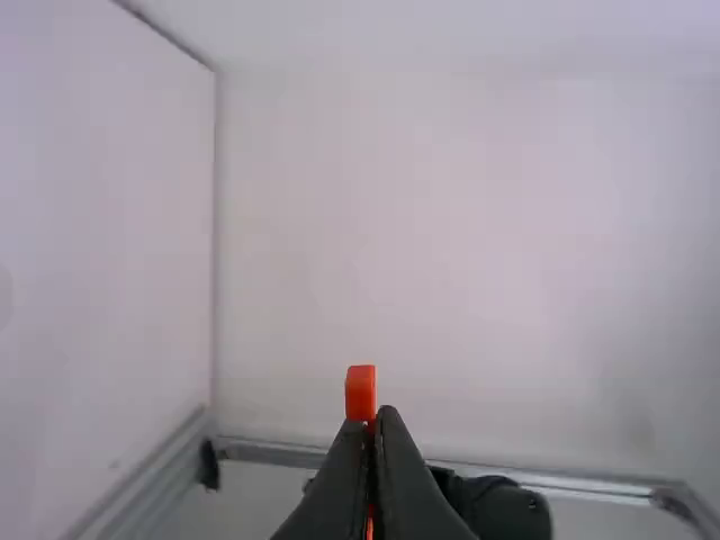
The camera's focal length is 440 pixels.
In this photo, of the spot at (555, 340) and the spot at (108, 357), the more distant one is the spot at (555, 340).
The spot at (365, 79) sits 34.0 in from the camera.
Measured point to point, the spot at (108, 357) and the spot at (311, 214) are 17.8 in apart.
